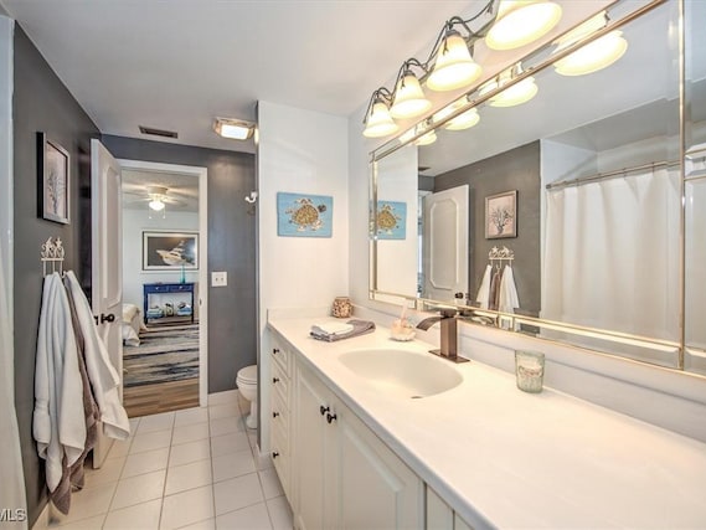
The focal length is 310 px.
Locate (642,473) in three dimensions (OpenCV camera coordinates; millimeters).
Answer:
(517, 374, 589)

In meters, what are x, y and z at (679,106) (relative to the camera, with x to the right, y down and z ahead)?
(0.72, -0.35, 0.73)

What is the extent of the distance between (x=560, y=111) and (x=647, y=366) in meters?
0.74

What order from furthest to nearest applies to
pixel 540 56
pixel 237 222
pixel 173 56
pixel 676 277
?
pixel 237 222, pixel 173 56, pixel 540 56, pixel 676 277

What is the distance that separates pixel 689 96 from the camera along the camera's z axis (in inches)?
28.1

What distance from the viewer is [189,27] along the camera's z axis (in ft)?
4.22

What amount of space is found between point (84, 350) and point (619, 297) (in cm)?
222

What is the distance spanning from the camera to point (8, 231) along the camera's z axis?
45.3 inches

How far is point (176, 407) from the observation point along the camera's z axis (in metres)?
2.60

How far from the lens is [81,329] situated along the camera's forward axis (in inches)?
60.5

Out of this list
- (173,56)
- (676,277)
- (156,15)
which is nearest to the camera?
(676,277)

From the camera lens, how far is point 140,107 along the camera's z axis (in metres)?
1.96

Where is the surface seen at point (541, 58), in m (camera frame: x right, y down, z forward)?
(0.58, -0.63, 0.99)

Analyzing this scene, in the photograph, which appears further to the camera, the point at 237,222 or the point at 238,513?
the point at 237,222

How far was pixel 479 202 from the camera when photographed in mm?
1270

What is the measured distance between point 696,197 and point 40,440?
2393 mm

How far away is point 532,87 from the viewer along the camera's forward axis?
3.41ft

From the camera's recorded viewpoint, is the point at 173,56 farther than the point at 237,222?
No

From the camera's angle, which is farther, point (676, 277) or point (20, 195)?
point (20, 195)

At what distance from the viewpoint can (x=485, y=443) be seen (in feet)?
2.18

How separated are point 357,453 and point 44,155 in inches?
73.4

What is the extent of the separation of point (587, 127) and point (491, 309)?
0.63 metres

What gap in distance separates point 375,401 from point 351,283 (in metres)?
1.33
